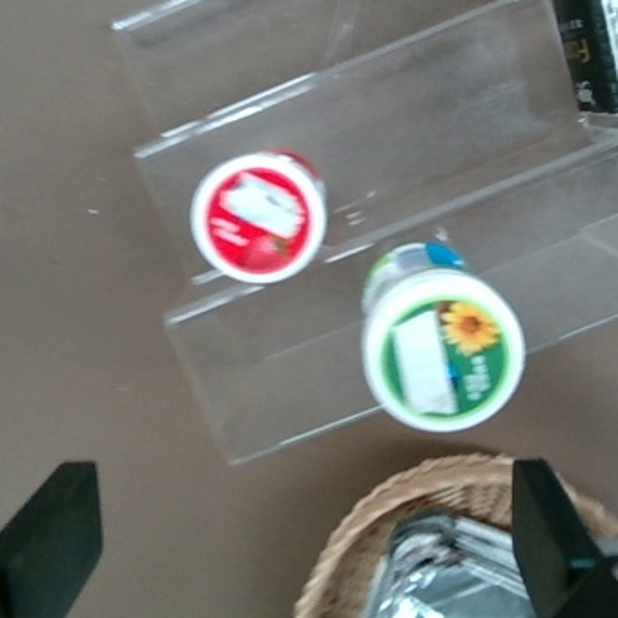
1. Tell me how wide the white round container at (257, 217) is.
5.7 centimetres
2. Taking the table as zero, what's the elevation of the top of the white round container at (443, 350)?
23.4 centimetres
